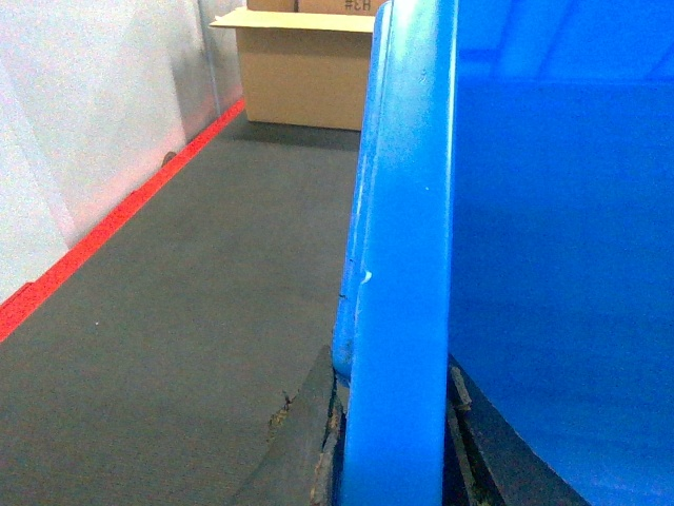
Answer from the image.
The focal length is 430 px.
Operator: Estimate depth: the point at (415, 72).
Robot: Roughly 8.9 centimeters.
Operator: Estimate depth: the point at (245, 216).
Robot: Roughly 75.3 centimeters.
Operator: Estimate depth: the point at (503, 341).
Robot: Roughly 22.7 centimeters.
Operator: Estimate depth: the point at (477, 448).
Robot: Roughly 7.1 centimeters.
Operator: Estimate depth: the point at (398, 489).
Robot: Roughly 6.2 centimeters.
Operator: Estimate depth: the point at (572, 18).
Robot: Roughly 24.3 centimeters.
